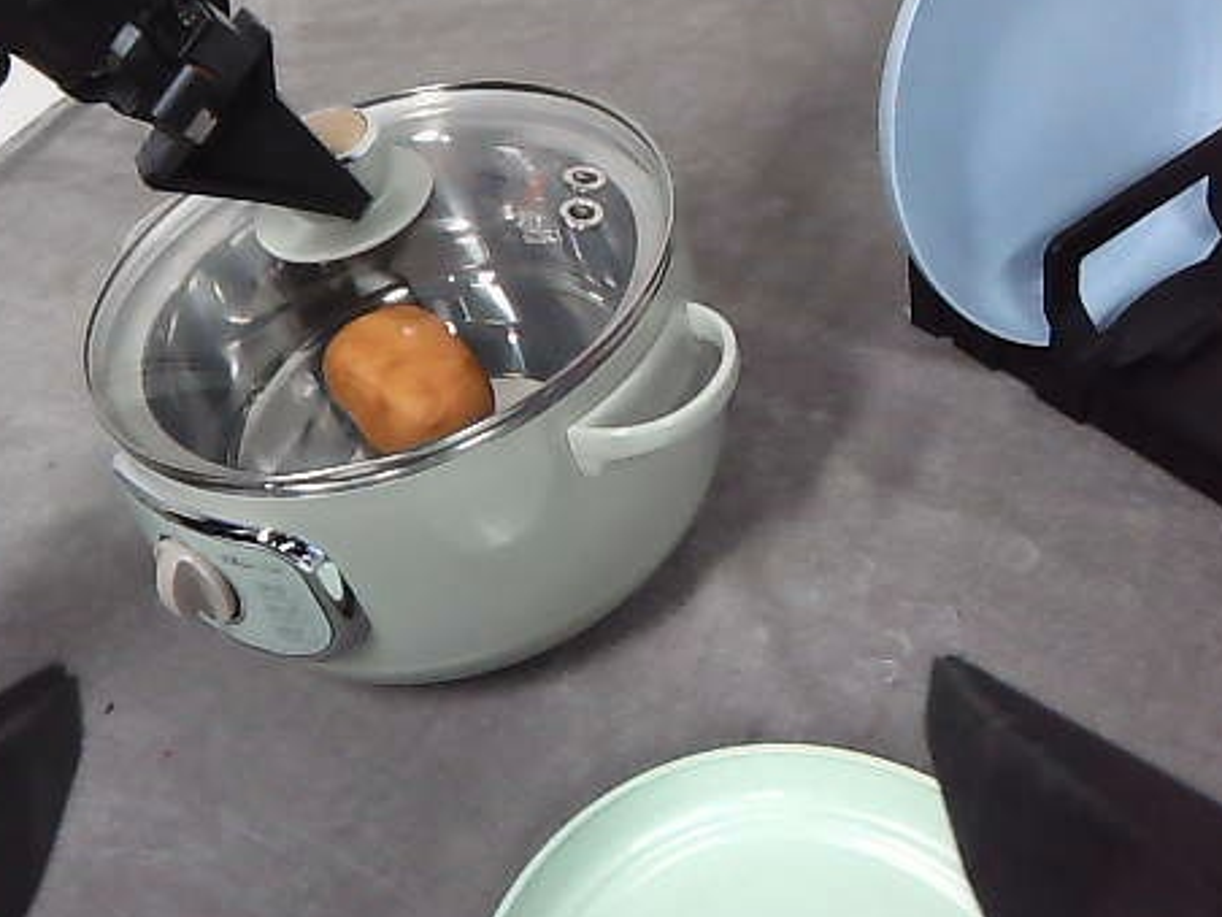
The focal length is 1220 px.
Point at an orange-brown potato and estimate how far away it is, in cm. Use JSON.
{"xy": [401, 371], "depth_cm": 49.1}
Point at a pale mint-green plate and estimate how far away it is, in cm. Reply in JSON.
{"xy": [761, 899], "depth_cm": 39.7}
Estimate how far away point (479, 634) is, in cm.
44.6
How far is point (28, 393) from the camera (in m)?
0.717
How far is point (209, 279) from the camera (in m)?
0.537
